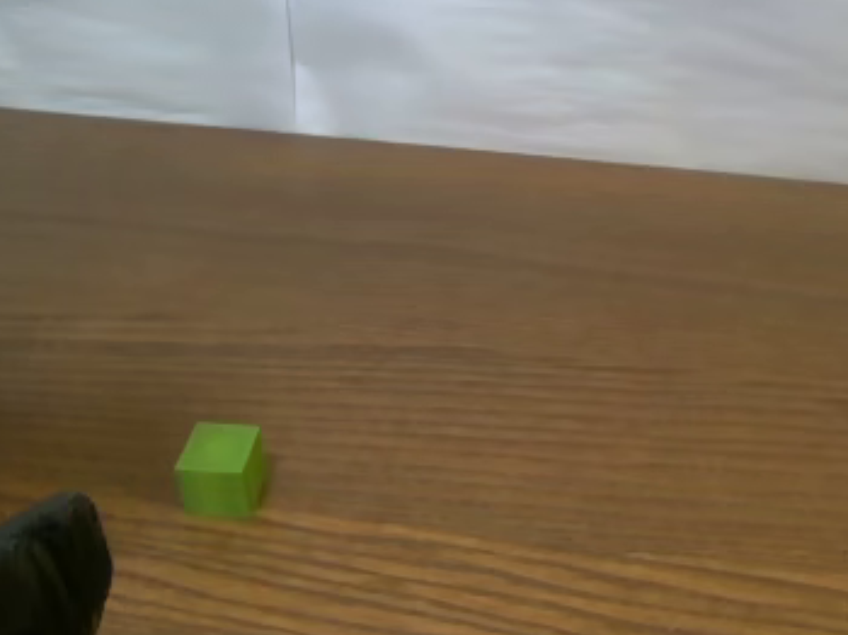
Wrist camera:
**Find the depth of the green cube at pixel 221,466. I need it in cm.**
~30.8 centimetres.

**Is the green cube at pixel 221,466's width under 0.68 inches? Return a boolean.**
False

